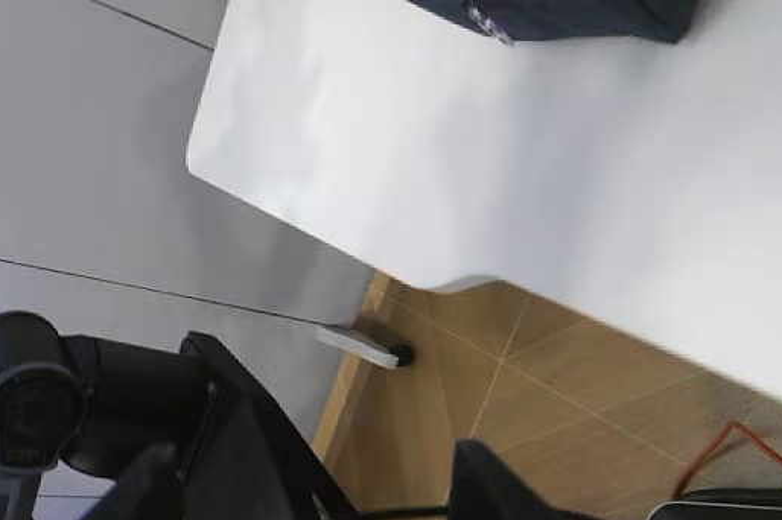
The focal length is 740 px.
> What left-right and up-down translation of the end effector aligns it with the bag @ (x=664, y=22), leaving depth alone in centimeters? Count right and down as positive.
[15.6, -6.3]
